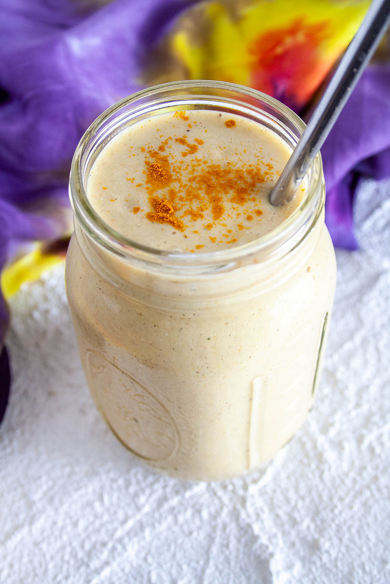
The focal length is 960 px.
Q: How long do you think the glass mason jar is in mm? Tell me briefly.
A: That's around 119 mm.
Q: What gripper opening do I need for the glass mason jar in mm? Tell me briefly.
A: I'd put it at 77 mm.
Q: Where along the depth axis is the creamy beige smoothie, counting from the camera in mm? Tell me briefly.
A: That's 271 mm.
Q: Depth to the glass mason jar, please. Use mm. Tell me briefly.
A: About 269 mm.
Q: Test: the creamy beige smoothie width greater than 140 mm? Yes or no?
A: No.
